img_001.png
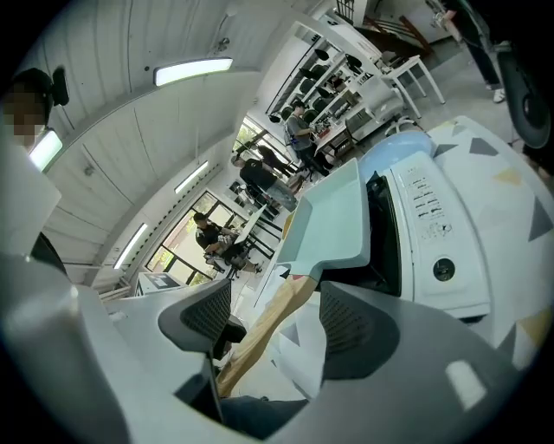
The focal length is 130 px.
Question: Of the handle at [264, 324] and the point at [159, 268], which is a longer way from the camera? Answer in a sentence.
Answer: Looking at the handle at [264, 324] and the point at [159, 268], the one further back is the point at [159, 268].

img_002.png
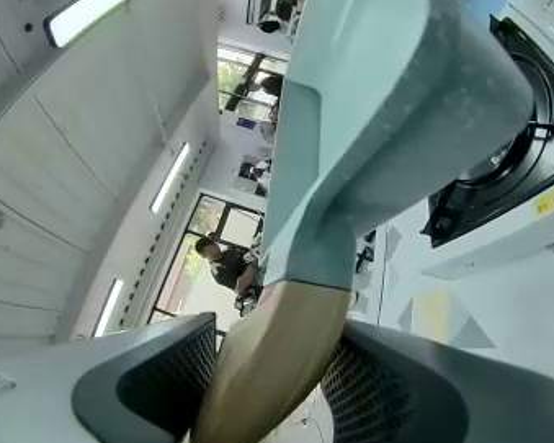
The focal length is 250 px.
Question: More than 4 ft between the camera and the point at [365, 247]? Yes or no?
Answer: yes

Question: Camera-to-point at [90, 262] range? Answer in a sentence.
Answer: The distance from the camera to the point at [90, 262] is 8 ft.

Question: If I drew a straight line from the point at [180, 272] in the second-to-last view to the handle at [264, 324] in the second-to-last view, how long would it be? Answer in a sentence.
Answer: Taking depth into account, the point at [180, 272] in the second-to-last view and the handle at [264, 324] in the second-to-last view are 17 ft apart.

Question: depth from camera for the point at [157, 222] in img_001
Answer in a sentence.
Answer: The z-distance from the camera to the point at [157, 222] in img_001 is 11 ft.

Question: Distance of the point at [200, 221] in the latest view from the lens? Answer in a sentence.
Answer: From the lens, the point at [200, 221] in the latest view is about 16 ft away.

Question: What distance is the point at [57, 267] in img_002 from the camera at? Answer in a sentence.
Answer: From the lens, the point at [57, 267] in img_002 is about 7 ft away.

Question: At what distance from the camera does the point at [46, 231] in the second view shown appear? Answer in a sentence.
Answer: The image puts the point at [46, 231] in the second view shown at a depth of 6 ft.

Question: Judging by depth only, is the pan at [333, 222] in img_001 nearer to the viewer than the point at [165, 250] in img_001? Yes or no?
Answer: yes

